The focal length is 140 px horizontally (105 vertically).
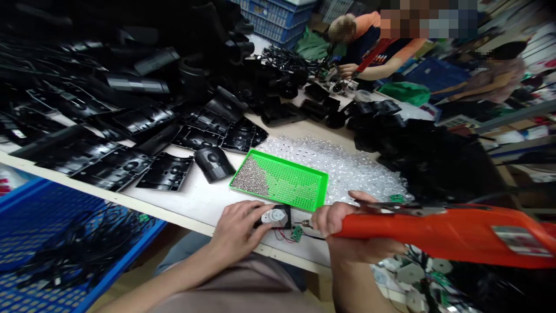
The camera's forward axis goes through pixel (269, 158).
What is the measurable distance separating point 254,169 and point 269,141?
13.6 centimetres

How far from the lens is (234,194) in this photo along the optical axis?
0.347 m

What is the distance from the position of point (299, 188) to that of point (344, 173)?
155 millimetres

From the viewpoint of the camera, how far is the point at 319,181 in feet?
1.372

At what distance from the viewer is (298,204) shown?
0.364 meters

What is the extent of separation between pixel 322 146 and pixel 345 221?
1.216ft

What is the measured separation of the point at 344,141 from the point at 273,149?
324 mm

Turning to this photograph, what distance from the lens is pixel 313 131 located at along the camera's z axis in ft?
1.788

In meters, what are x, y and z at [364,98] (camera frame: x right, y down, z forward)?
(0.522, -0.438, 0.762)

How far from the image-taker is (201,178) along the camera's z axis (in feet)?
1.138

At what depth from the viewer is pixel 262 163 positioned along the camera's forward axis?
397 mm

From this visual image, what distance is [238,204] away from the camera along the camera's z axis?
268mm

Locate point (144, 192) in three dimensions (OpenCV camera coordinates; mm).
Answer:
(-266, 95, 292)

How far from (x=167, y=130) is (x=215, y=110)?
0.465ft

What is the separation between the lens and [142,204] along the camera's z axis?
0.284 m

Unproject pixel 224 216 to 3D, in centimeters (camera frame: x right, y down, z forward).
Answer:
(-8.6, 14.4, 26.0)

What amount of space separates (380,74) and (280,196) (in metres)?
0.999

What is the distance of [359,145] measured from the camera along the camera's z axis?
1.951 ft
